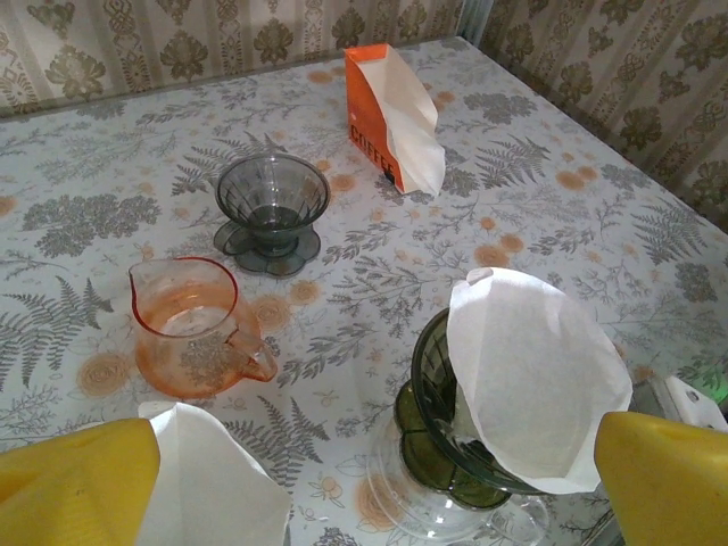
Along the viewing direction, how far away is the loose filter near column 215, row 488? Answer in cm.
19 centimeters.
Could you work out the distance between the coffee filter near column 535, row 381 and the worktop near column 113, row 171? Answer in cm.
50 centimeters.
How do the worktop near column 113, row 171 and the dripper near column 430, row 393 compare, which is closer to the camera?
The dripper.
